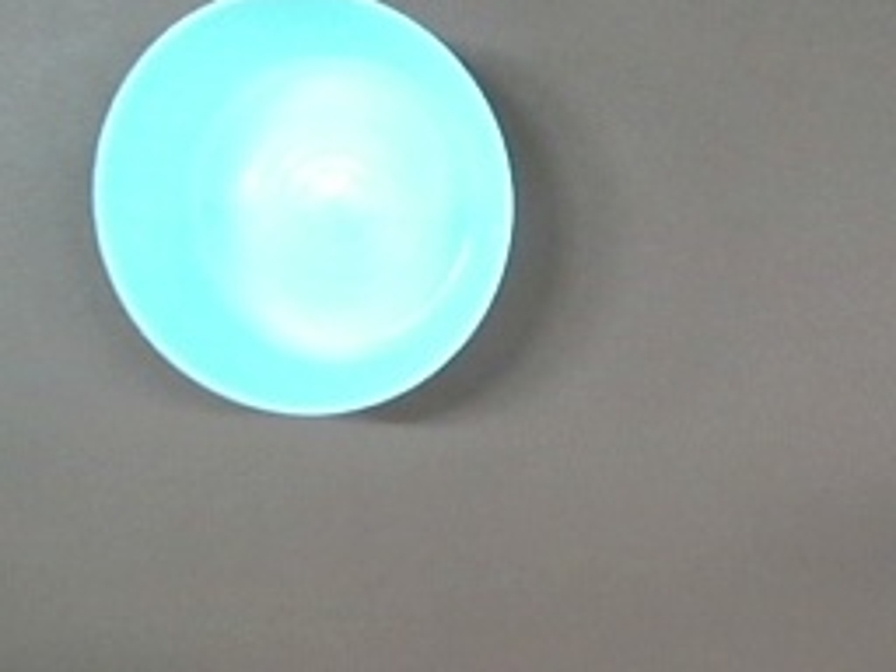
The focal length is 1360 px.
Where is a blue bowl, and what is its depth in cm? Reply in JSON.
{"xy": [302, 155], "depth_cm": 41.7}
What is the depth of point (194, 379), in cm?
43.8
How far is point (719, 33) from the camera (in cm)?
41.8
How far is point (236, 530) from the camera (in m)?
0.446
